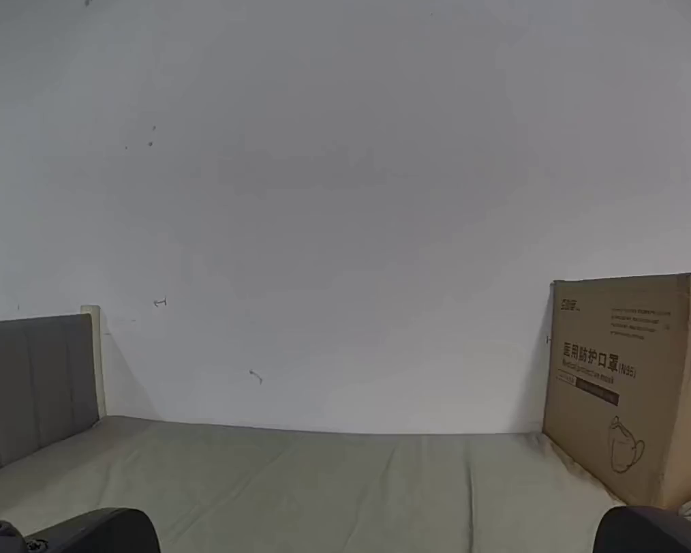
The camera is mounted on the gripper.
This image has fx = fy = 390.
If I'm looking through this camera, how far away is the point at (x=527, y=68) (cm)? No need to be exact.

~114 centimeters

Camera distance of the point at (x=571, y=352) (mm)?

~964 millimeters

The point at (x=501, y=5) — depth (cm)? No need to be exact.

~116 centimeters

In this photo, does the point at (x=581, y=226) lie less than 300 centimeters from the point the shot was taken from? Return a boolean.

true

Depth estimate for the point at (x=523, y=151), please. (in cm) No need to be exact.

~113 centimeters

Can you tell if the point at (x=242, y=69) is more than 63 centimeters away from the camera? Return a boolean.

true

